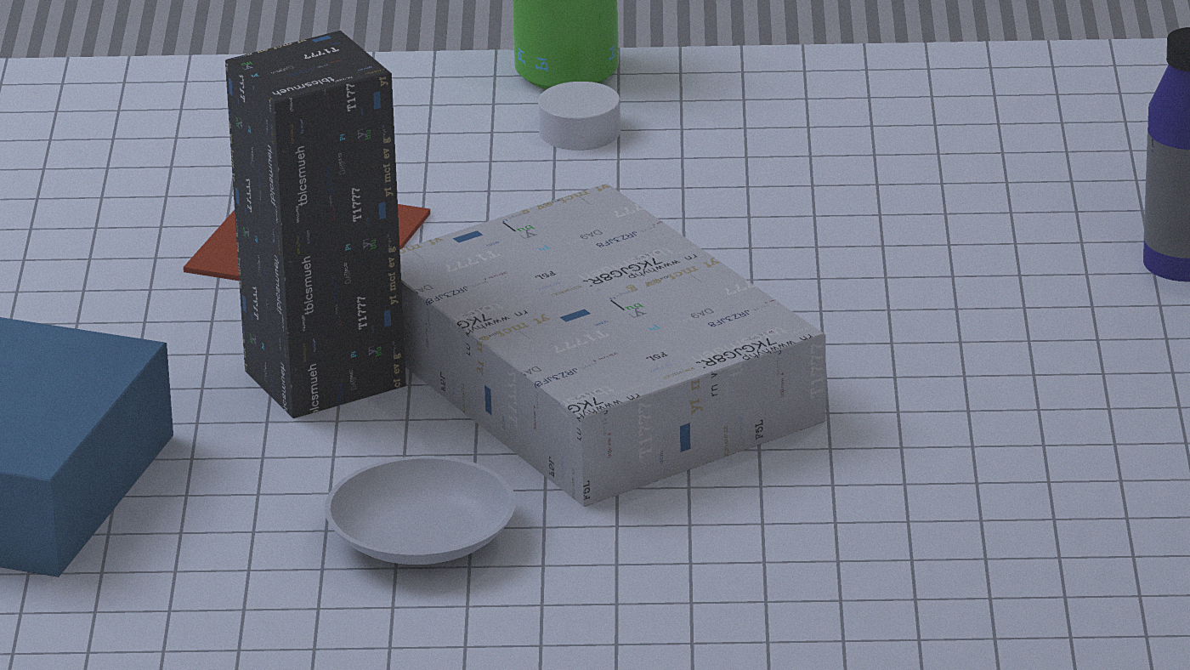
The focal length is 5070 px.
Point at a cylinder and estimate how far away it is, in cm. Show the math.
Location: (579, 116)
Endpoints: (539, 116), (620, 116)
Span in the image = 620 − 539 = 81 px
True span ≈ 4.8 cm
Depth = focal length × true span / span in the image = 5070 × 4.8 / 81 = 300.4 cm
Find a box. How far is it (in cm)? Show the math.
Location: (316, 222)
Endpoints: (306, 39), (330, 408)
Span in the image = √((330 − 306)² + (408 − 39)²) = 370 px
True span ≈ 20.0 cm
Depth = focal length × true span / span in the image = 5070 × 20.0 / 370 = 274.1 cm
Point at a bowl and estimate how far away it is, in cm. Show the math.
Location: (420, 508)
Endpoints: (325, 510), (513, 510)
Span in the image = 513 − 325 = 188 px
True span ≈ 9.7 cm
Depth = focal length × true span / span in the image = 5070 × 9.7 / 188 = 261.6 cm
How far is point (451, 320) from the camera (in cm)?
270.4
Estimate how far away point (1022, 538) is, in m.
2.60
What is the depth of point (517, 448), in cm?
268.1
